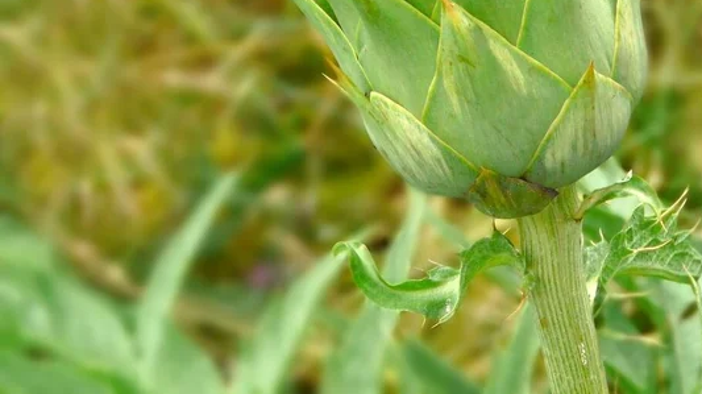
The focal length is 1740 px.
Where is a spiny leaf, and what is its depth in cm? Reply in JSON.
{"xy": [436, 282], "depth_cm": 33.2}
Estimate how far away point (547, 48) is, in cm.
31.6
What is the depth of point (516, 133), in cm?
31.5
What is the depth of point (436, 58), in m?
0.319
